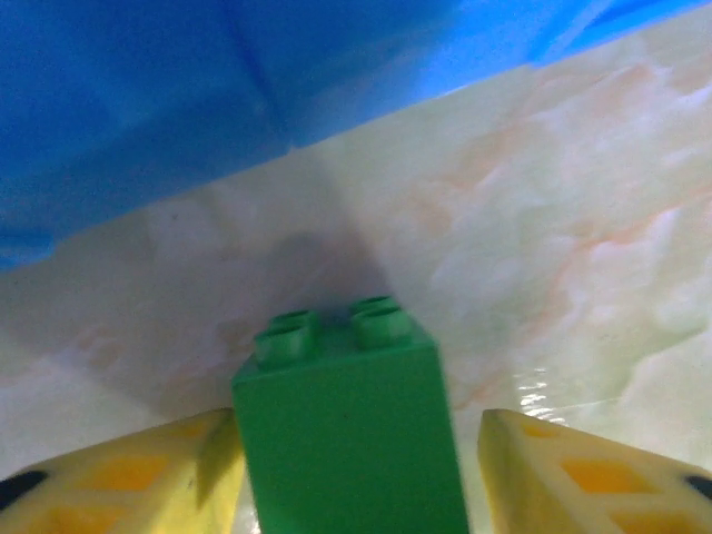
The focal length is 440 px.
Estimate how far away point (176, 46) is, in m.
0.034
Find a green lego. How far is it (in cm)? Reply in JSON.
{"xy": [342, 411], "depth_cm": 6.5}
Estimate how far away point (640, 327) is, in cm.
9.8
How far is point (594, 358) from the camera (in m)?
0.098
